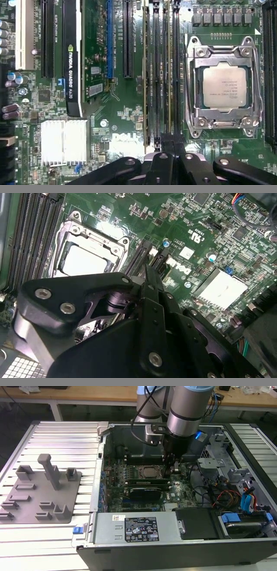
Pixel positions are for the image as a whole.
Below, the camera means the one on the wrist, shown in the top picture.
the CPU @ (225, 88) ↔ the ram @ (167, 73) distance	0.060 m
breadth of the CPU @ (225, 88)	0.044 m
